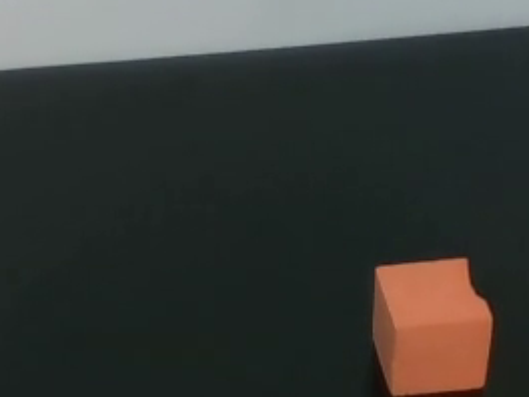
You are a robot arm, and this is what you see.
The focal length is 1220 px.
A grasp on the orange cube requires a jaw opening of about 4.8 centimeters.
